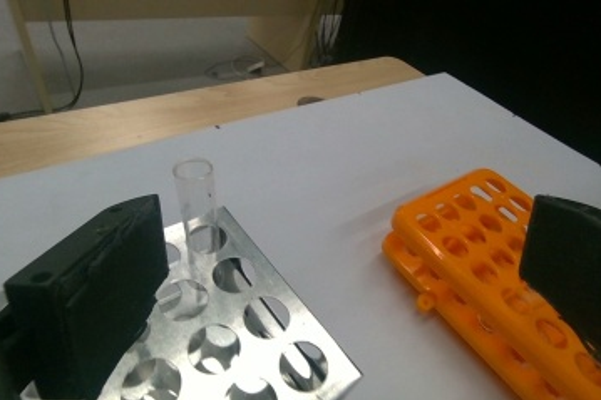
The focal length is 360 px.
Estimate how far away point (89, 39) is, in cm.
182.8
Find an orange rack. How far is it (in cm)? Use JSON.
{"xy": [454, 246], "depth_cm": 23.6}
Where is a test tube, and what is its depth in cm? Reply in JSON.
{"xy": [200, 243], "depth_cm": 16.3}
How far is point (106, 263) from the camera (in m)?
0.066
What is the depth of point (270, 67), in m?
1.944
